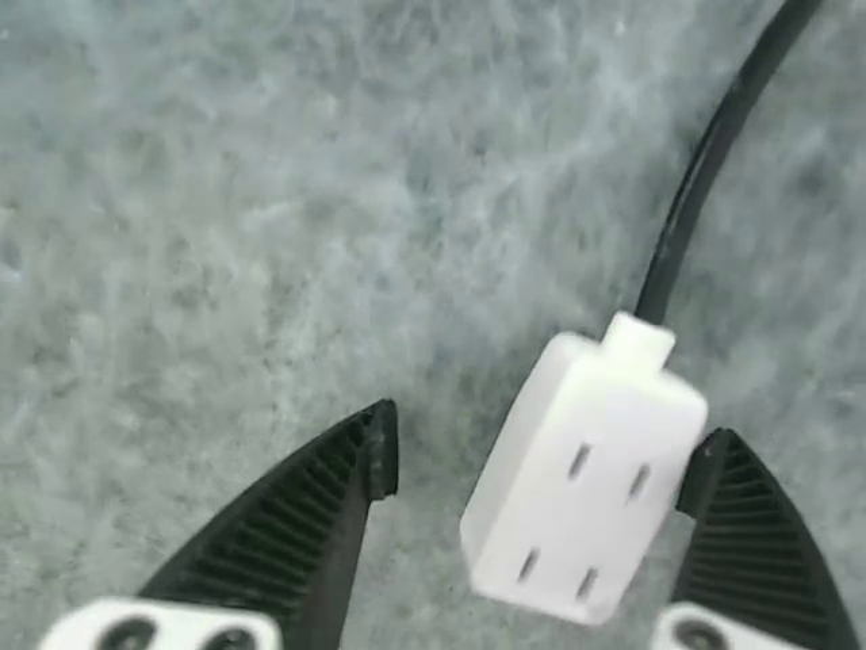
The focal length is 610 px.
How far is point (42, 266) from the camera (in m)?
0.113
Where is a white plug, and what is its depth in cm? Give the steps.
Position in the image: (570, 507)
Opposite edges: (524, 605), (652, 326)
Apparent span = √((652 − 524)² + (605 − 326)²) = 307 px
Physical span ≈ 5.8 cm
Depth = focal length × physical span / apparent span = 610 × 5.8 / 307 = 11.5 cm
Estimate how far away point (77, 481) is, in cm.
12.8
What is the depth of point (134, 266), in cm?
11.4
